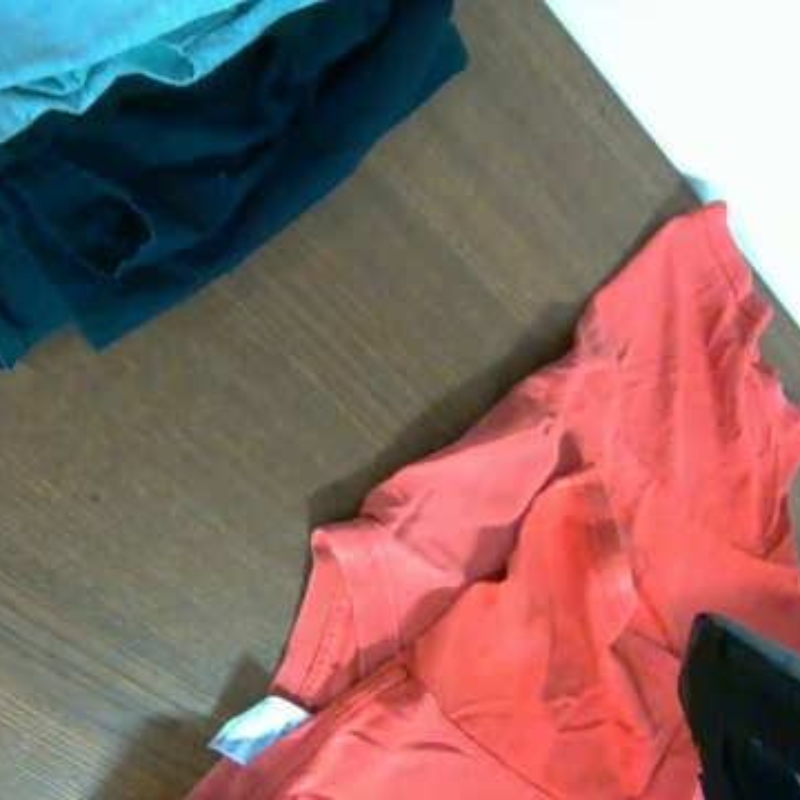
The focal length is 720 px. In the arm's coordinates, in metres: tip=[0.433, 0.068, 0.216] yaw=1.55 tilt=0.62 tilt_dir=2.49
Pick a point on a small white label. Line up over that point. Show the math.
Small white label: at (274, 718)
Spot straight below the gripper: (122, 496)
Gap right in the image ≈ 0.067 m
Gap up in the image ≈ -0.100 m
Image right, in the arm's axes = (cos(yaw), sin(yaw)) = (cos(1.55), sin(1.55)) = (0.021, 1.000)
Image up, in the arm's axes = (-sin(yaw), cos(yaw)) = (-1.000, 0.021)
Move = gap right · image right + gap up · image up = 0.067 · (0.021, 1.000) + (-0.100) · (-1.000, 0.021) = (0.101, 0.065) m
Goal = tip + move = (0.433, 0.068) + (0.101, 0.065) = (0.534, 0.133) m
Length of the move = √(0.101² + 0.065²) = 0.120 m
Already lined up (within 0.02 m)? 0.120 ≥ 0.02, so no
